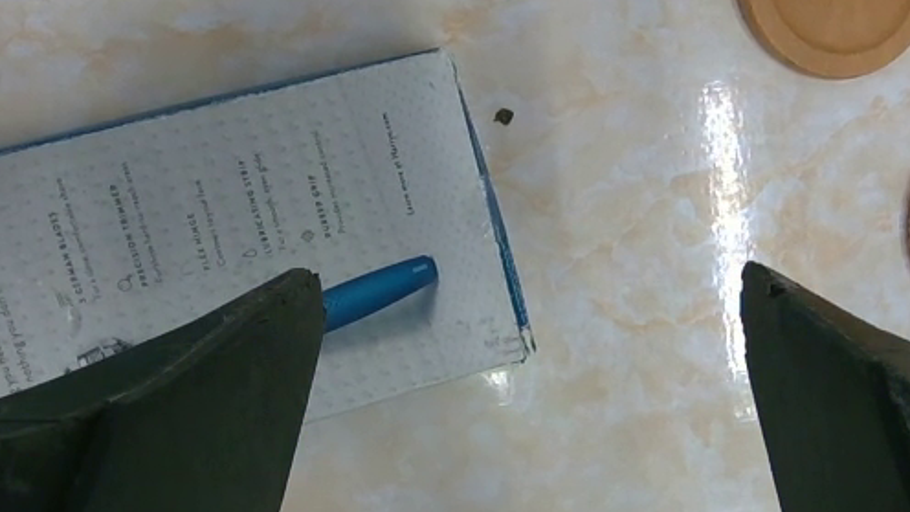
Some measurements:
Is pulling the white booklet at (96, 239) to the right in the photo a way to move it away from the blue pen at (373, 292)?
no
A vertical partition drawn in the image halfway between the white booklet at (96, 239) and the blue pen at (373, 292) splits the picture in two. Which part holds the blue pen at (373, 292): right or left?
right
